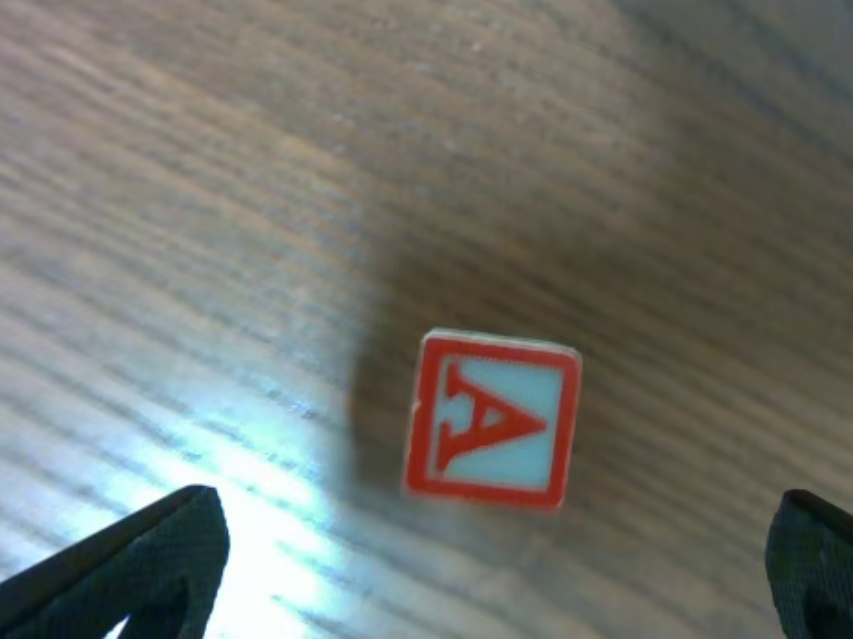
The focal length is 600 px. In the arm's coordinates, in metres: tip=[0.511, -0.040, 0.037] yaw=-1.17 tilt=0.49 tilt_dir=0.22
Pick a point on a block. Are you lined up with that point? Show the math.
Block: pixel (497, 384)
Going straight down, the gripper lands at: (480, 499)
Gap right in the image ~ 0.003 m
Gap up in the image ~ 0.022 m
Image right, in the arm's axes = (cos(yaw), sin(yaw)) = (cos(-1.17), sin(-1.17)) = (0.390, -0.921)
Image up, in the arm's axes = (-sin(yaw), cos(yaw)) = (0.921, 0.390)
Move = gap right * image right + gap up * image up = 0.003 * (0.390, -0.921) + 0.022 * (0.921, 0.390) = (0.021, 0.006) m
Goal = tip + move = (0.511, -0.040) + (0.021, 0.006) = (0.532, -0.034) m
Distance to move = sqrt(0.021**2 + 0.006**2) = 0.022 m
Lined up (within 0.02 m)? 0.022 >= 0.02, so no
